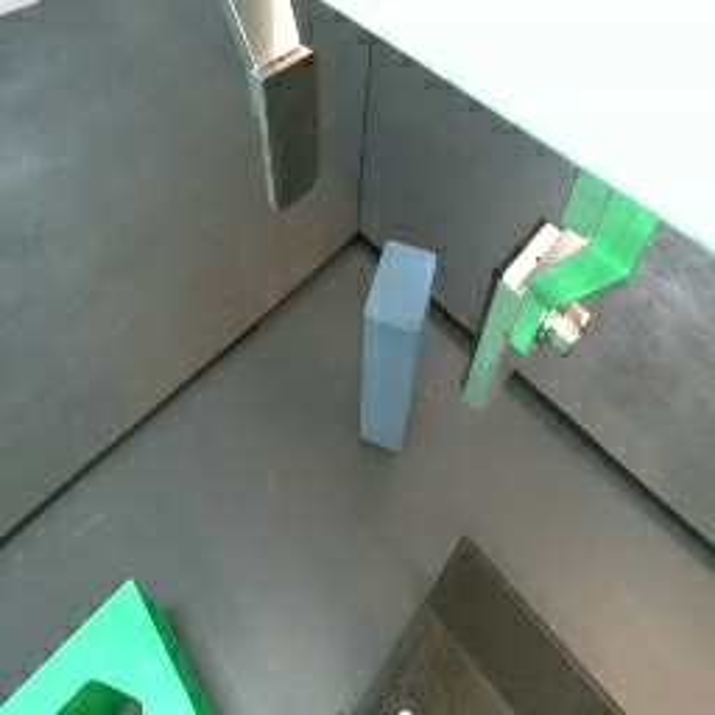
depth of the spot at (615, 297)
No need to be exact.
303 mm or so.
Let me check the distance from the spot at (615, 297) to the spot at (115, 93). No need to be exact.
Roughly 365 mm in a straight line.
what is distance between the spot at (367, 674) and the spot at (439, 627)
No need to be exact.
Close to 47 mm.
